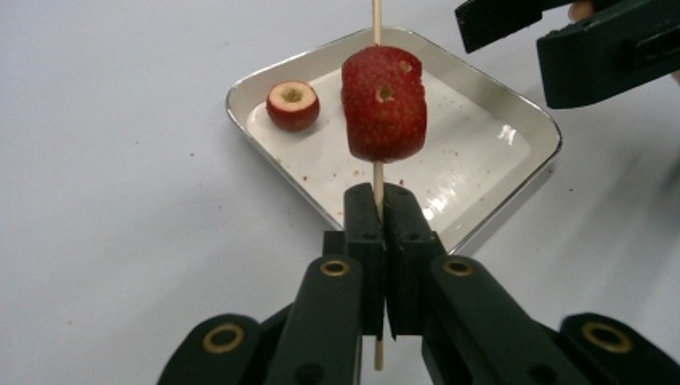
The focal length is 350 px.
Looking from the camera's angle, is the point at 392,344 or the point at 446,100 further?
the point at 446,100

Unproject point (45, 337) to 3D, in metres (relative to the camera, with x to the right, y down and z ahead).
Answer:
(-0.111, 0.055, 0.130)

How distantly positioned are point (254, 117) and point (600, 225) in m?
0.199

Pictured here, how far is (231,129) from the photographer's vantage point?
0.667ft

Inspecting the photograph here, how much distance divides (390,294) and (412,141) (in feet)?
0.119

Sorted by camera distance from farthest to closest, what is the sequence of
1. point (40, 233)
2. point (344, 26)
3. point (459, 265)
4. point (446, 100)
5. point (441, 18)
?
point (441, 18), point (344, 26), point (446, 100), point (40, 233), point (459, 265)

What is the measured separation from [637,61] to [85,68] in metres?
0.287

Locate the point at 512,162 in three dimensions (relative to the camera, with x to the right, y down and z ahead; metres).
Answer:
(0.100, -0.017, 0.201)

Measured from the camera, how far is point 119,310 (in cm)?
13.8

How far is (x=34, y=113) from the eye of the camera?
0.654ft

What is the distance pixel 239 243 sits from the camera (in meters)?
0.160

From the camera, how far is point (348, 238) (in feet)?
0.254

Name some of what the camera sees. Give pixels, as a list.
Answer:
- thin wooden skewer (377, 16)

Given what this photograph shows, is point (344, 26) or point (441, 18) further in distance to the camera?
point (441, 18)

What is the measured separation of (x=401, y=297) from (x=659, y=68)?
0.338 ft

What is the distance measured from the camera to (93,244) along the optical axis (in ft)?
0.506

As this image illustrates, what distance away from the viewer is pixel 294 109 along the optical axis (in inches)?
7.33

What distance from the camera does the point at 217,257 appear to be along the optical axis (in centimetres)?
15.5
